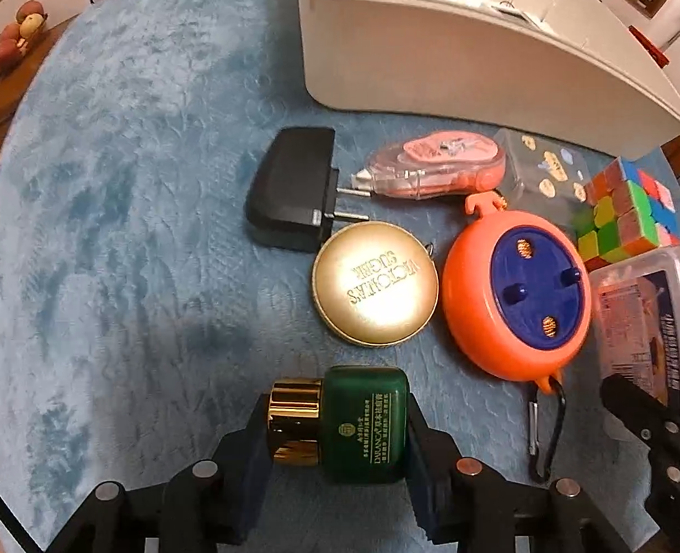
Query: Relative to the camera, is the green bottle at (x=364, y=425) nearer than the blue table at (x=113, y=223)? Return a boolean.
Result: True
Query: Between pixel (x=199, y=87) and the gold round tin at (x=376, y=283), what's closest to the camera?
Result: gold round tin at (x=376, y=283)
Query: In this picture, how far from the camera is the black plug adapter at (x=292, y=190), in cm?
Result: 13.6
Query: what's the real distance the blue table at (x=113, y=223) to the green bottle at (x=364, y=425)
Use cm.
Result: 15.7
Query: is pixel (x=542, y=216) further away than 10 cm from cam
Return a boolean.
Result: True
Query: Give me the range from the camera to pixel (x=400, y=290). Use cm.
Result: 13.5
